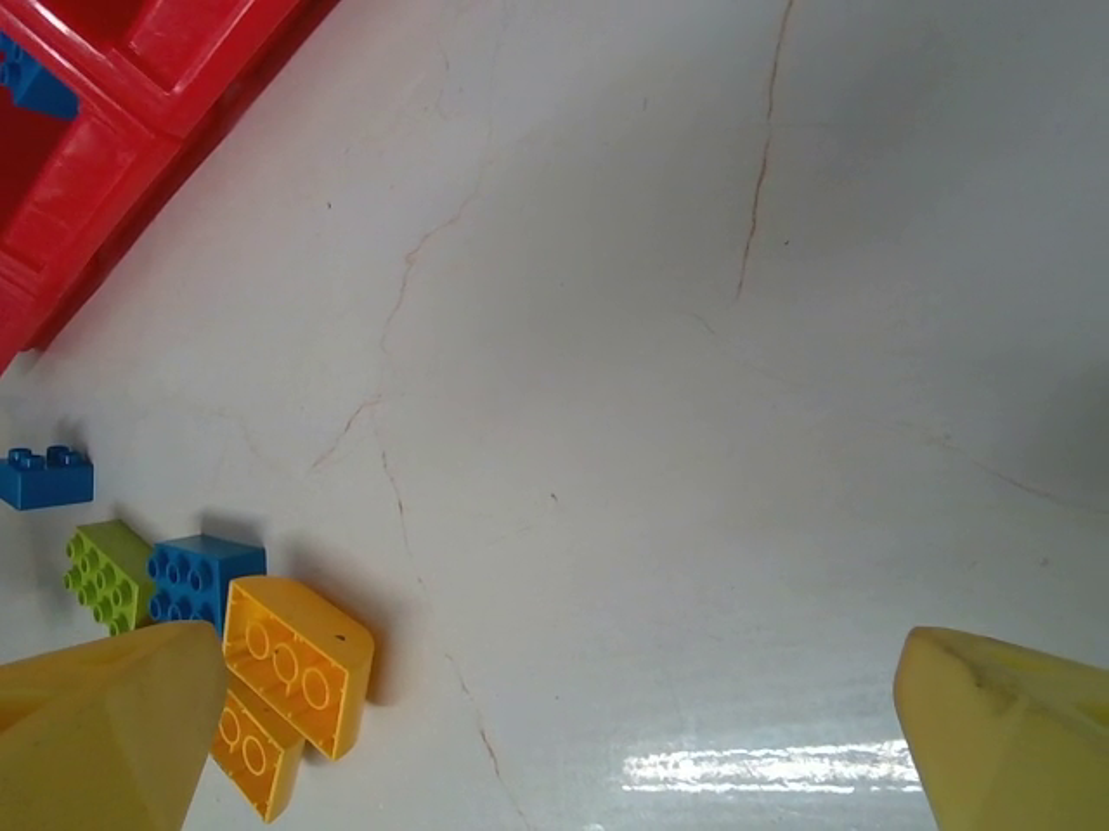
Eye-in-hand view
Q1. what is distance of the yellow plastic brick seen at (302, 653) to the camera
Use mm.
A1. 210 mm

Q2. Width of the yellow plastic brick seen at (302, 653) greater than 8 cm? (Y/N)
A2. N

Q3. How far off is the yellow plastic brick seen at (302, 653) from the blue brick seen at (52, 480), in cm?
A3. 20.5 cm

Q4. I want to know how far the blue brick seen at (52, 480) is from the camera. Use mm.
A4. 326 mm

